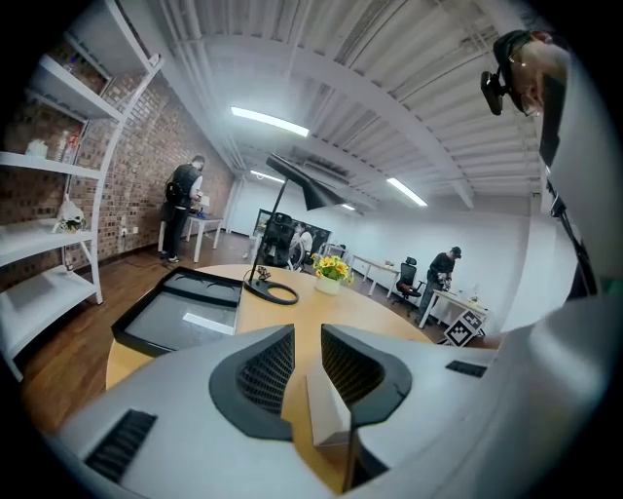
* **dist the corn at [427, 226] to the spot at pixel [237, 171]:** Not visible
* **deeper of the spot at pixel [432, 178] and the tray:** The spot at pixel [432, 178]
